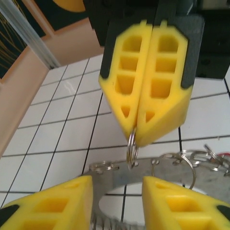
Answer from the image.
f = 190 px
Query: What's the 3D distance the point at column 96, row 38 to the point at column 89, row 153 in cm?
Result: 49.3 centimeters
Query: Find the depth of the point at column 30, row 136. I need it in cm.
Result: 55.4 centimeters
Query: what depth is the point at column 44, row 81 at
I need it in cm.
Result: 74.3 centimeters
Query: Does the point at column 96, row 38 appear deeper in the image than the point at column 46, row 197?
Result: Yes
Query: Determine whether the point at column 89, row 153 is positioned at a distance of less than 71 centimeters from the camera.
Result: Yes
